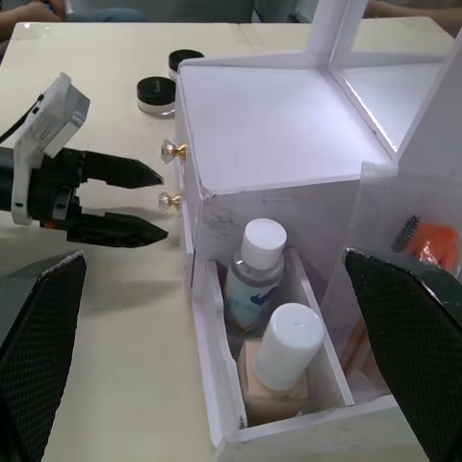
the white cap at [265, 236] grasp width ... 0.021 m.
the white cap at [265, 236] z-depth ... 0.203 m.
